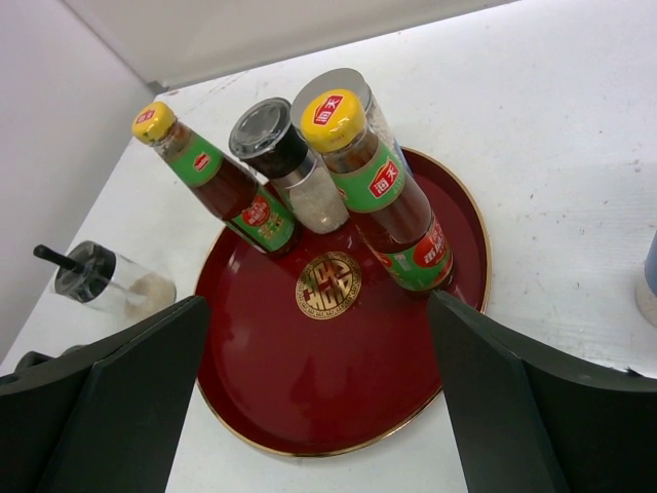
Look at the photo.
Q1. Is the gold character emblem at (327, 286) set back farther from the camera than the spot at (181, 257)?
A1. no

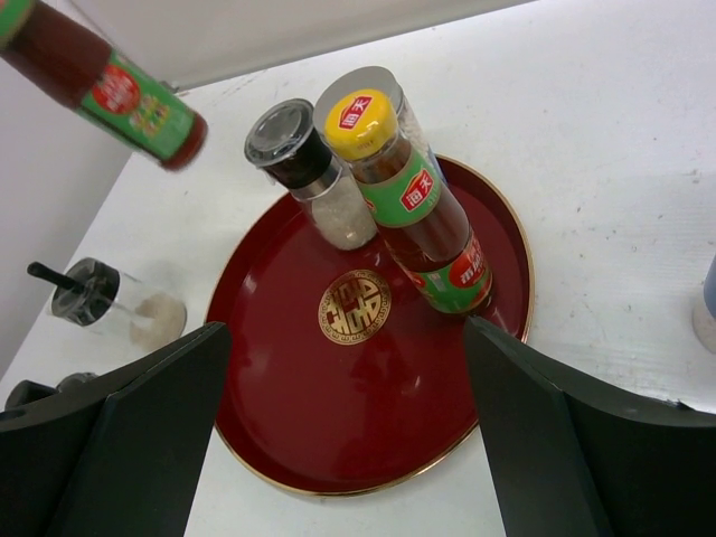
Q2. Is the round red tray at (324, 431) set back farther from the camera than the slim red-sauce bottle at (123, 95)?
A2. yes

